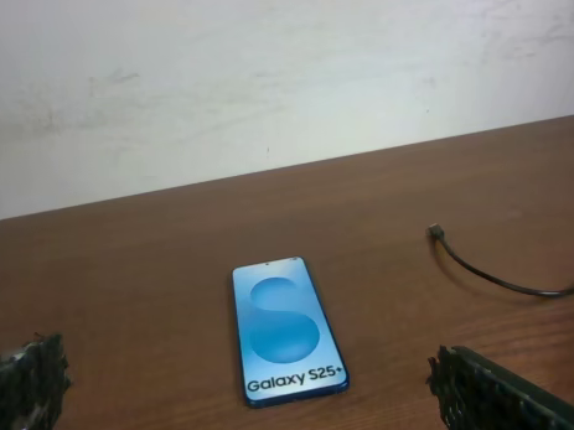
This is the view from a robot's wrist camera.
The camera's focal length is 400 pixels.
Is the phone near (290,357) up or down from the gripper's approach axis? You'd move down.
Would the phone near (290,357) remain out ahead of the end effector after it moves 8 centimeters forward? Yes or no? yes
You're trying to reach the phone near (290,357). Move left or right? Should be right.
